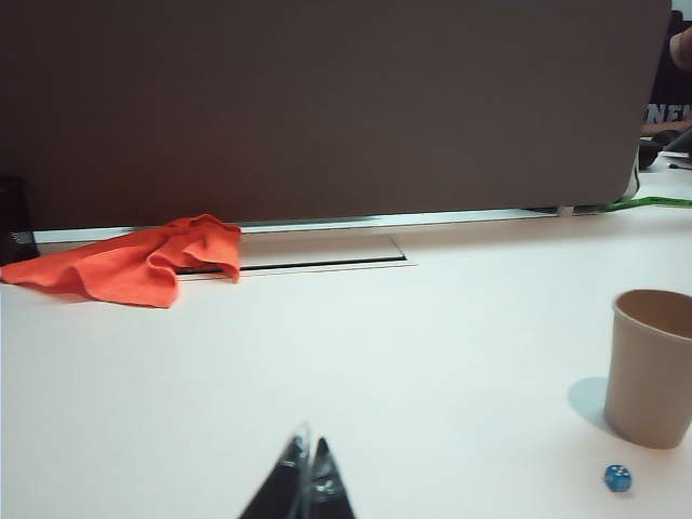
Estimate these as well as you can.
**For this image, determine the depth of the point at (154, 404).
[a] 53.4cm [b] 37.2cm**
[b]

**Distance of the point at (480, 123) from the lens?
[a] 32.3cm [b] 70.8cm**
[b]

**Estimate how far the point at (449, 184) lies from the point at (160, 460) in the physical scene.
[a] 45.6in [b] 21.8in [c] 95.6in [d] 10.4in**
[b]

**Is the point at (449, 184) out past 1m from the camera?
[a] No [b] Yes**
[a]

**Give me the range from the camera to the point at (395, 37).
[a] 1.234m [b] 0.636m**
[b]

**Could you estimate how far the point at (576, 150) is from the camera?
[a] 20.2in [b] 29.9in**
[b]

